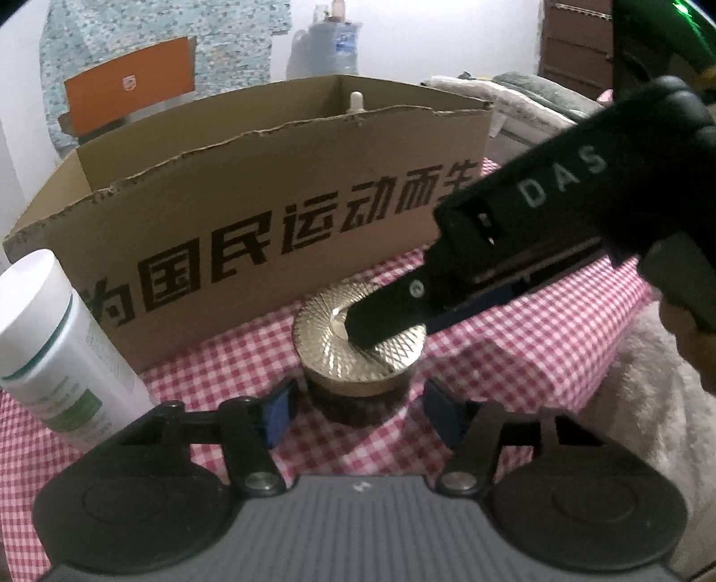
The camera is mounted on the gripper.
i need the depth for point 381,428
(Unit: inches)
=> 6.2
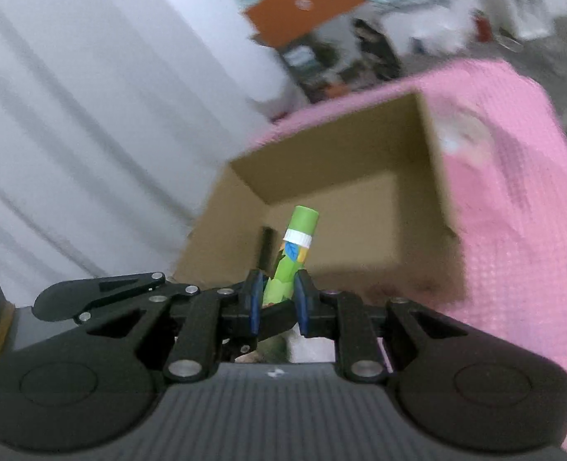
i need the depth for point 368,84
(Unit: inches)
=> 45.9
